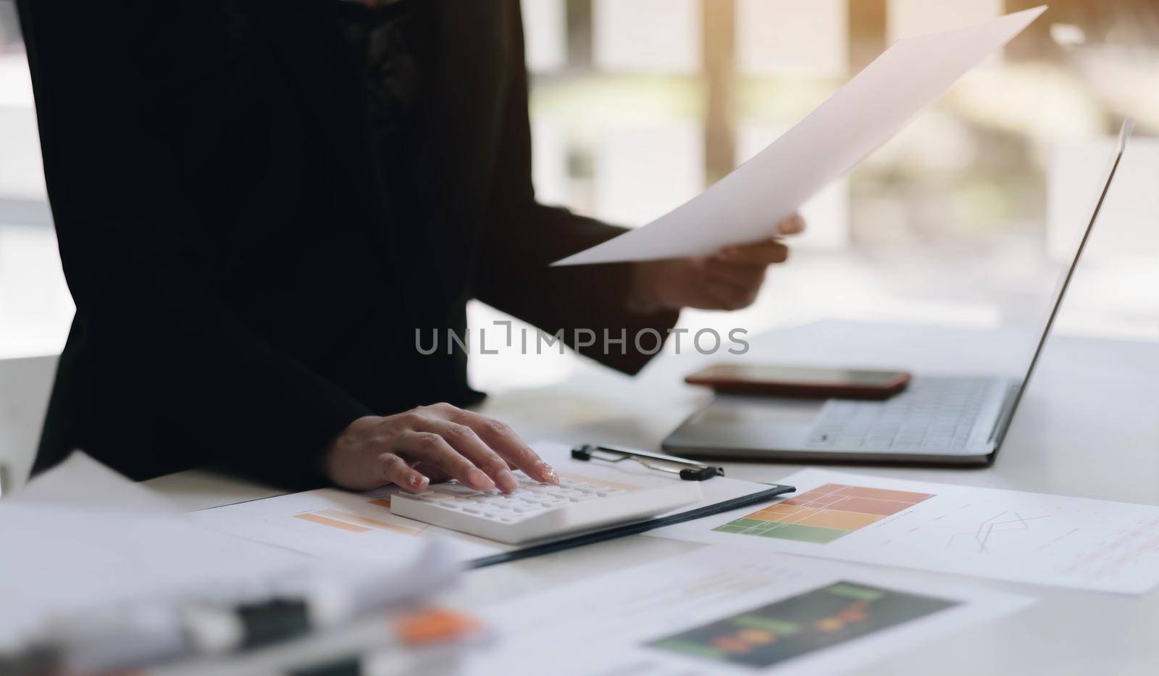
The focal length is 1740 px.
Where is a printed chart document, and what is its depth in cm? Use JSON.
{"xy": [815, 146], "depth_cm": 92.3}
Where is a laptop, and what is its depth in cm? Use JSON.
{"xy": [879, 422], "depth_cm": 99.8}
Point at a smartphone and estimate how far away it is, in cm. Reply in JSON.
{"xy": [800, 380], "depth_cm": 110.3}
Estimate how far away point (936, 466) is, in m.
0.916
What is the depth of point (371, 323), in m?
1.065
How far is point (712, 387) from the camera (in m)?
1.138
